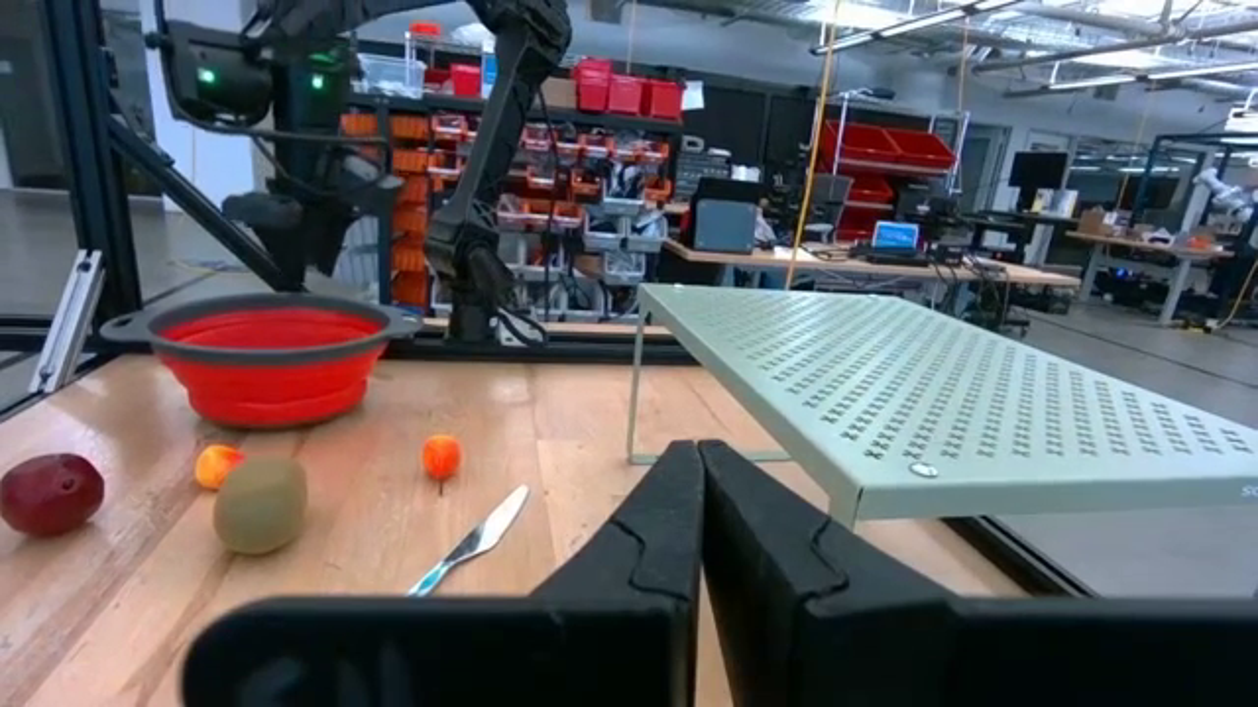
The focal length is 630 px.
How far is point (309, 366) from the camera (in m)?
0.501
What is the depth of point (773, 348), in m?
0.355
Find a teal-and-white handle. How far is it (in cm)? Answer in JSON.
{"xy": [429, 580], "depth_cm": 36.2}
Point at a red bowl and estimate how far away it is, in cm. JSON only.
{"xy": [268, 354], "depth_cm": 48.0}
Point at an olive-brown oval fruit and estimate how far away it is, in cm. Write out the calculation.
Position in the image: (260, 501)
Endpoints: (260, 458), (260, 552)
Apparent span = 552 - 458 = 94 px
Physical span: about 5.6 cm
Distance from the camera = focal length * physical span / apparent span = 630 * 5.6 / 94 = 37.5 cm
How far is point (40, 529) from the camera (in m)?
0.361
